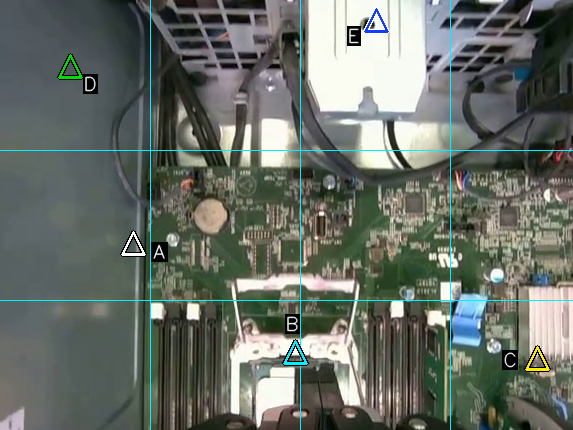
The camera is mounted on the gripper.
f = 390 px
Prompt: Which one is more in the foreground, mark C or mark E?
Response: mark E

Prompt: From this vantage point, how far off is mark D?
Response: 16.5 cm

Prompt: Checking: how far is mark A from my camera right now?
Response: 22.7 cm

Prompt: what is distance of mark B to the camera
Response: 22.6 cm

